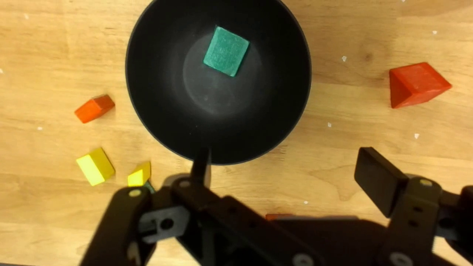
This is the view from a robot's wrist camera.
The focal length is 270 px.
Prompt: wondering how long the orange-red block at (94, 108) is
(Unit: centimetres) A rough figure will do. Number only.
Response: 4

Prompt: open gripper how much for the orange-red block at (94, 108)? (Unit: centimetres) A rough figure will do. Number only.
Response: 2

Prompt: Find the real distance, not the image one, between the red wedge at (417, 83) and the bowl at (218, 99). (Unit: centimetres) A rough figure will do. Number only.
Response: 21

